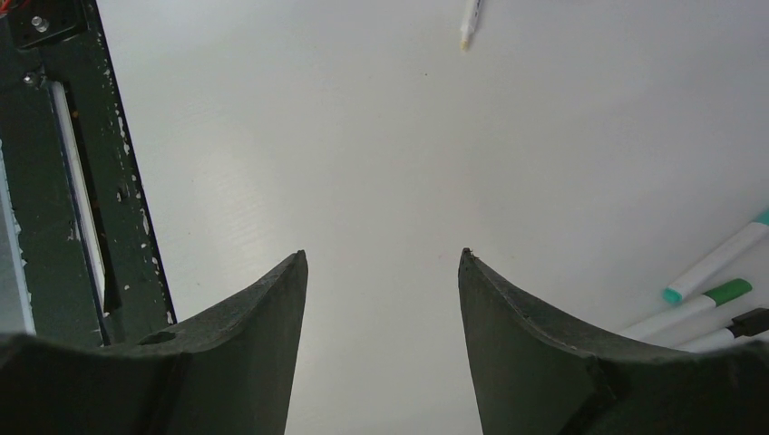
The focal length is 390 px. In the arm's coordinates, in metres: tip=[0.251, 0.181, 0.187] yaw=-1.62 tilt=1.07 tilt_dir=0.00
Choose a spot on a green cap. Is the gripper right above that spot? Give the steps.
Green cap: pixel (727, 292)
Going straight down, the gripper lands at: (403, 275)
Offset right in the picture ≈ 0.247 m
Offset up in the picture ≈ -0.014 m
Picture right, in the arm's axes = (cos(yaw), sin(yaw)) = (cos(-1.62), sin(-1.62)) = (-0.049, -0.999)
Picture up, in the arm's axes = (-sin(yaw), cos(yaw)) = (0.999, -0.049)
Move = offset right × picture right + offset up × picture up = 0.247 × (-0.049, -0.999) + (-0.014) × (0.999, -0.049) = (-0.026, -0.246) m
Target = tip + move = (0.251, 0.181) + (-0.026, -0.246) = (0.225, -0.065) m
Distance to move = √((-0.026)² + (-0.246)²) = 0.247 m
Lined up (within 0.02 m)? 0.247 ≥ 0.02, so no
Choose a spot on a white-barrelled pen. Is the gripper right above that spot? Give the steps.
White-barrelled pen: pixel (468, 26)
Going straight down, the gripper lands at: (403, 275)
Offset right in the picture ≈ 0.060 m
Offset up in the picture ≈ 0.219 m
Picture right, in the arm's axes = (cos(yaw), sin(yaw)) = (cos(-1.62), sin(-1.62)) = (-0.049, -0.999)
Picture up, in the arm's axes = (-sin(yaw), cos(yaw)) = (0.999, -0.049)
Move = offset right × picture right + offset up × picture up = 0.060 × (-0.049, -0.999) + 0.219 × (0.999, -0.049) = (0.216, -0.071) m
Target = tip + move = (0.251, 0.181) + (0.216, -0.071) = (0.467, 0.110) m
Distance to move = √(0.216² + (-0.071)²) = 0.227 m
Lined up (within 0.02 m)? 0.227 ≥ 0.02, so no
